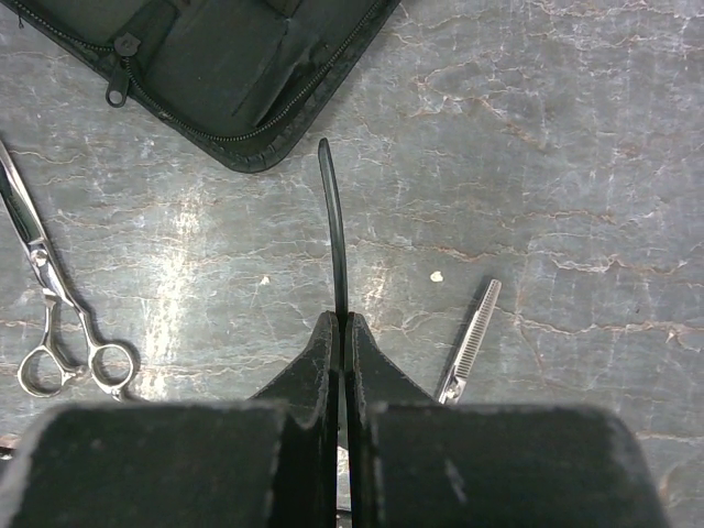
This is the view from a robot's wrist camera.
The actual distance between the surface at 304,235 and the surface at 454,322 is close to 10.2 centimetres.
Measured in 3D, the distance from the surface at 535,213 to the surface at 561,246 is 2.6 centimetres.
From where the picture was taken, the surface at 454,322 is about 25.4 centimetres away.
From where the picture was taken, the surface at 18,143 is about 22.2 centimetres away.
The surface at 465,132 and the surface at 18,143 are 24.1 centimetres apart.
